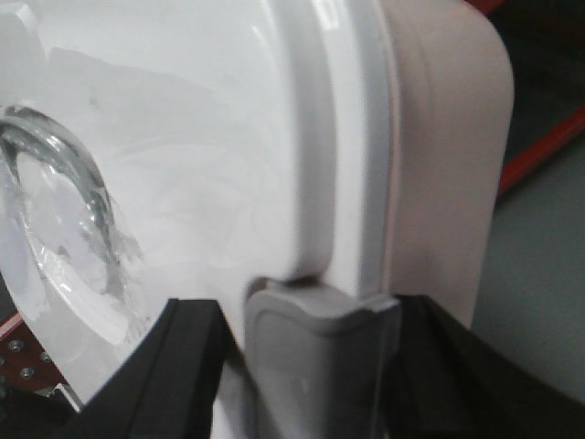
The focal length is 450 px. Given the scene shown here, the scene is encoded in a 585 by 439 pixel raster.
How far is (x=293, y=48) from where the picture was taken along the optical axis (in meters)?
0.08

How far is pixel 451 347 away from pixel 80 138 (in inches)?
4.65

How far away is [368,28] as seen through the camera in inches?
3.23

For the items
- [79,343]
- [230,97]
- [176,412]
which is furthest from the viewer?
[79,343]

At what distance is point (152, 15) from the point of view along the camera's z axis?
0.10 metres

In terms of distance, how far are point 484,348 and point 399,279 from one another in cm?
2.5

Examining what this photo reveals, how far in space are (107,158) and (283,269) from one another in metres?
0.06

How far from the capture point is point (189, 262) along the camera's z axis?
0.11 meters

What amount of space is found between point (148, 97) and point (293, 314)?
0.07m

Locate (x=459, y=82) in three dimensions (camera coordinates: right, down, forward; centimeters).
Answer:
(3.4, -2.5, 9.4)

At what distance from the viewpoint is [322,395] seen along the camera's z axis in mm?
93

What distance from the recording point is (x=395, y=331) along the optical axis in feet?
0.30

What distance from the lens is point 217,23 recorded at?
0.295 feet

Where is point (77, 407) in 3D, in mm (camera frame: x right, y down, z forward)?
(-217, 205, 459)

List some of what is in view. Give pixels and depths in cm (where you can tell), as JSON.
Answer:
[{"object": "clear taped window", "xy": [64, 230]}, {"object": "grey latch", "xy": [315, 347], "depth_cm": 8.8}]

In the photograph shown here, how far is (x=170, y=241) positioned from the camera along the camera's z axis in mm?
117

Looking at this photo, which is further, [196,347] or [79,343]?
[79,343]
